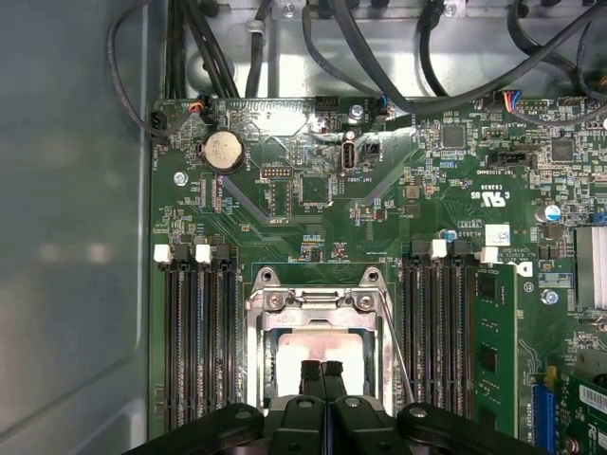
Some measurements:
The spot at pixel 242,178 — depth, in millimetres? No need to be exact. 202 millimetres
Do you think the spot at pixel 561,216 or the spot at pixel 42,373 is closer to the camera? the spot at pixel 42,373
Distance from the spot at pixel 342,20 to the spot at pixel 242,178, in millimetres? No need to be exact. 92 millimetres
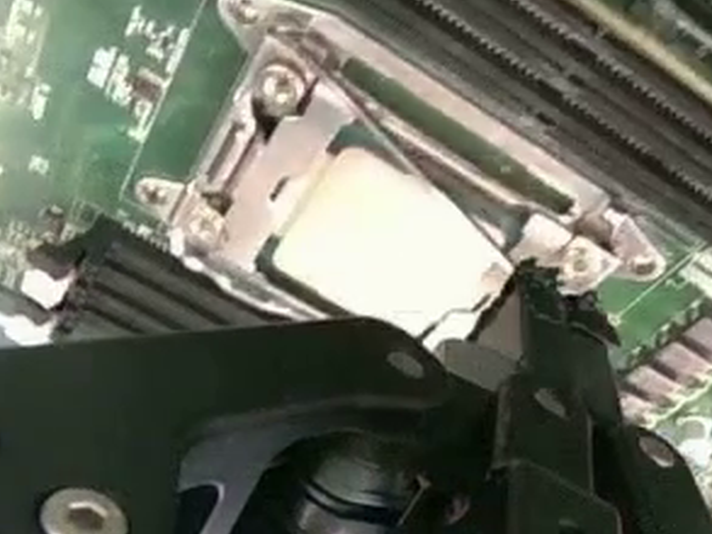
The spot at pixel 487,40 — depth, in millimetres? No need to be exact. 176 millimetres
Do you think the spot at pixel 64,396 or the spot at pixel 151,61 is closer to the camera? the spot at pixel 64,396
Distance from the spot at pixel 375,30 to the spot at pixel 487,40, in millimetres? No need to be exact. 20 millimetres
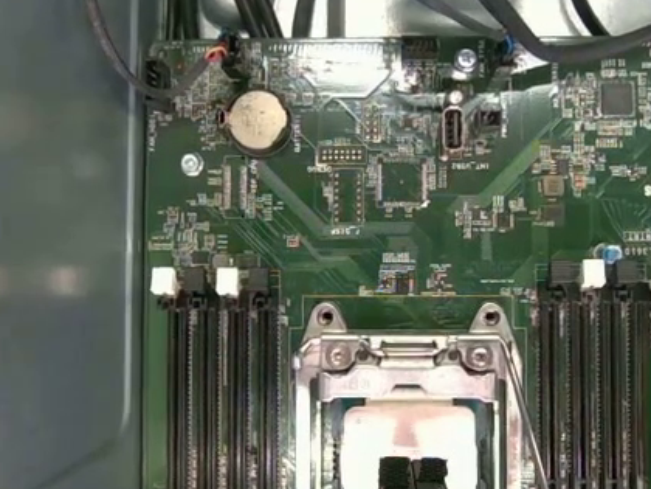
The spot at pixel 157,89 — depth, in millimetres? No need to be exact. 211 millimetres
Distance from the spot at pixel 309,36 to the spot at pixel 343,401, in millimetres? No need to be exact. 132 millimetres
